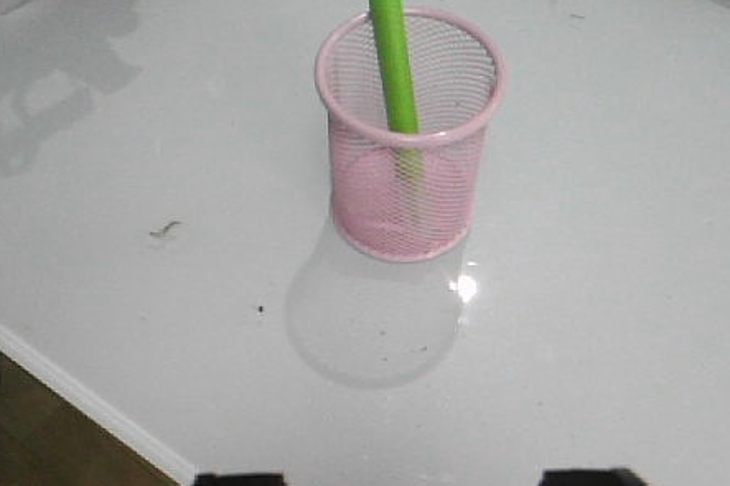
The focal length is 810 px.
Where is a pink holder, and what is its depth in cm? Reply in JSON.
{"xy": [402, 188], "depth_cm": 38.9}
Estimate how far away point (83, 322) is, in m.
0.42
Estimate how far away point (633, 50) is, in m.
0.54
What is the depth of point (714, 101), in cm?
51.5
